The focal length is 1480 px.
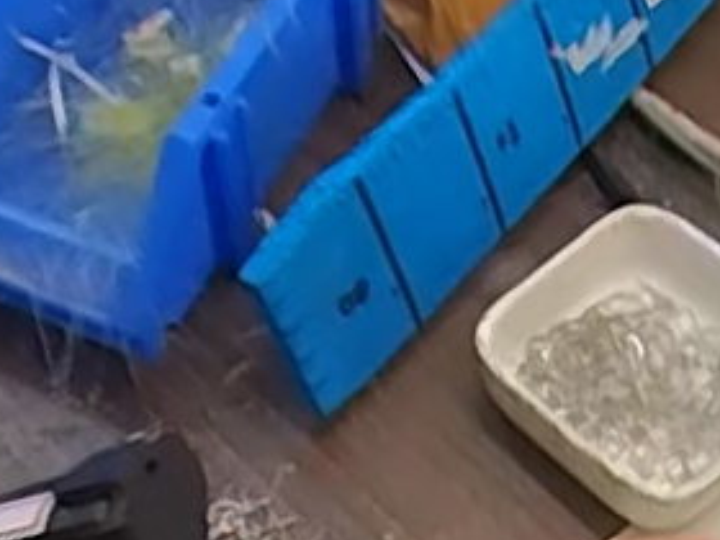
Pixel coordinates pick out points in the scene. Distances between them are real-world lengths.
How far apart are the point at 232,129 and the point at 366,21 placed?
0.310 ft

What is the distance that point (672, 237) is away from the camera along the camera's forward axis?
18.45 inches

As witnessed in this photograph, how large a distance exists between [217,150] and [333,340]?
67mm

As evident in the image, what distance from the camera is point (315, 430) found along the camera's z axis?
45.4 cm

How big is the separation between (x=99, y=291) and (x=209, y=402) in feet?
0.164

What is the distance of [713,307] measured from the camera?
465mm

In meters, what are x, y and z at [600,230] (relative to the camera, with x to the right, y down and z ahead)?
(0.075, -0.013, 0.463)

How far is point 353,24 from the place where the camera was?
19.95 inches

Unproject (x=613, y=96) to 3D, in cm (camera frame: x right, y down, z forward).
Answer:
(8.8, -6.0, 50.9)

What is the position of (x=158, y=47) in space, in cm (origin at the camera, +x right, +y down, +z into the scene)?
(-7.7, -8.5, 55.7)

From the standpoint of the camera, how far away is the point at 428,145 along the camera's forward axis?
0.444m

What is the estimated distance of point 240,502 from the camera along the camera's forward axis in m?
0.441

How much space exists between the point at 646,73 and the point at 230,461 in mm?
202

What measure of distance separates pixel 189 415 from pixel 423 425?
2.83 inches

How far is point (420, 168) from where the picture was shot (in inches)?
17.51

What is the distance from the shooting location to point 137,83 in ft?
1.798

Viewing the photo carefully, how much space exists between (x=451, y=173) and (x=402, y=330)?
51 millimetres

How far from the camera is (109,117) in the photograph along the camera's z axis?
20.92 inches
